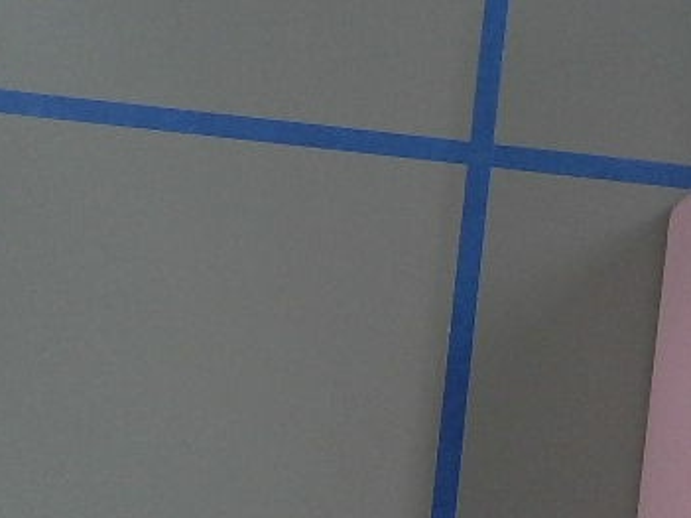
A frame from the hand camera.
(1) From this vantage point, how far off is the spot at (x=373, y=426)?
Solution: 37.7 centimetres
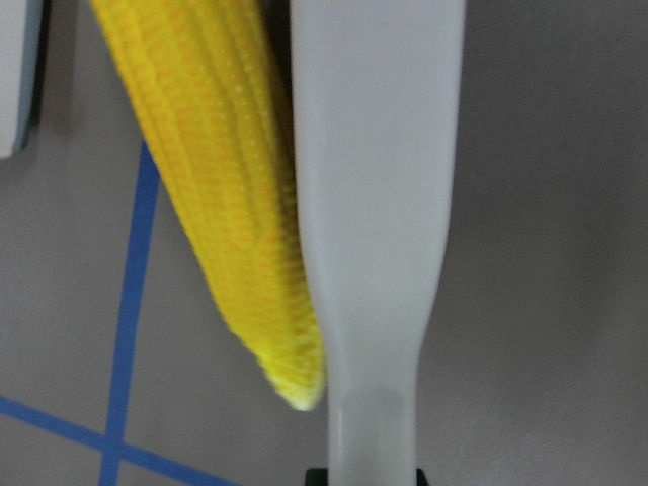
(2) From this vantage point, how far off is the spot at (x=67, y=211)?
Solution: 20.8 centimetres
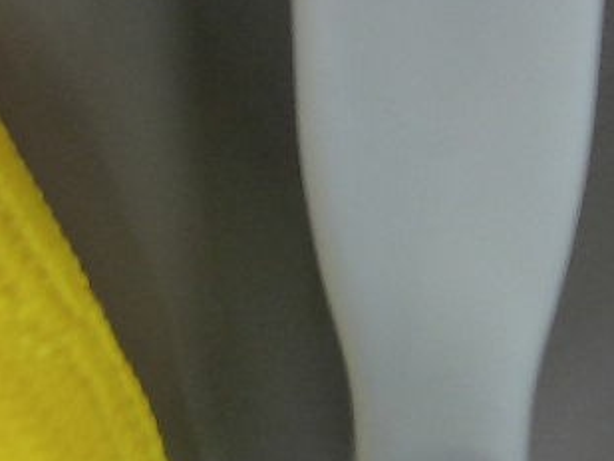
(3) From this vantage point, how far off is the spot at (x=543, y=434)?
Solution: 19.3 centimetres
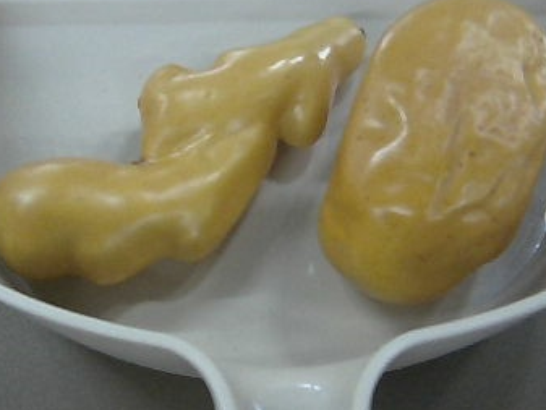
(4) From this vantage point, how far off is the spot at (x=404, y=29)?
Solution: 21.6 centimetres
